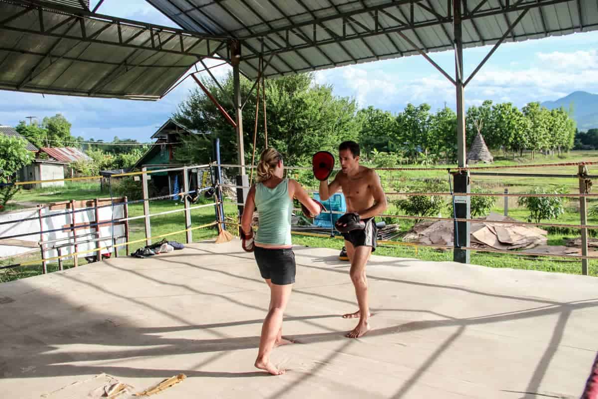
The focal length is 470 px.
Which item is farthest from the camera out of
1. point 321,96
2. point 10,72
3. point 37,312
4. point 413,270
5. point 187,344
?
point 321,96

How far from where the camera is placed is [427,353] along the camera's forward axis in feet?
10.4

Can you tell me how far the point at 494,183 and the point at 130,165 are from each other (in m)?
33.1

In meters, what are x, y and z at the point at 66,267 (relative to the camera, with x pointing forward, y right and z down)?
(12.11, -5.99, 1.75)

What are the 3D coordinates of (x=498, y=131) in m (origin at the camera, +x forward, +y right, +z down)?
(50.66, 21.43, -7.32)

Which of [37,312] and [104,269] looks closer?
[37,312]

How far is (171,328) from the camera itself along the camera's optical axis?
3873 millimetres

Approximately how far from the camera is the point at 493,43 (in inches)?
305

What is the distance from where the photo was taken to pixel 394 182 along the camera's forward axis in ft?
68.2

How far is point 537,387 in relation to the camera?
265 cm

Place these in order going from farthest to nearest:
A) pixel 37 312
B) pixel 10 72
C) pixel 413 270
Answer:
pixel 10 72
pixel 413 270
pixel 37 312

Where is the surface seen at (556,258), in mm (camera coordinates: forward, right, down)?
(10258, 5610, 1287)

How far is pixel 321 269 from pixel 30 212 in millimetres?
7461

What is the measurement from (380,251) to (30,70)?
24.4 feet

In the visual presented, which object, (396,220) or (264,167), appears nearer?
(264,167)

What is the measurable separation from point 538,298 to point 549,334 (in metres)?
0.89

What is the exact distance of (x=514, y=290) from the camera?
4.48 metres

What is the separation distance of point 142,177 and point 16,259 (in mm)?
9066

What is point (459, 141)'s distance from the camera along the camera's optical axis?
6.81 m

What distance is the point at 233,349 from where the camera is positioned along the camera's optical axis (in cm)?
336

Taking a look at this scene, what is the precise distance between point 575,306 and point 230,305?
9.82ft

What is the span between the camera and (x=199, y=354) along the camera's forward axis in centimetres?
329

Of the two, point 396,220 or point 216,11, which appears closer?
point 216,11
